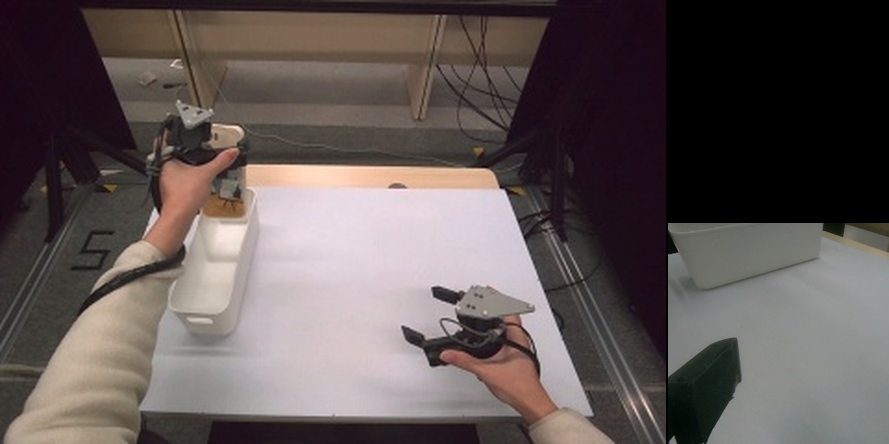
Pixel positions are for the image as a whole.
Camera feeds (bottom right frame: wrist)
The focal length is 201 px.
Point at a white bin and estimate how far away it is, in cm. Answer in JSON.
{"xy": [751, 250], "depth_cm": 34.2}
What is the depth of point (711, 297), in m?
0.32
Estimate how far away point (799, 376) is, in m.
0.21
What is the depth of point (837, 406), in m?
0.19
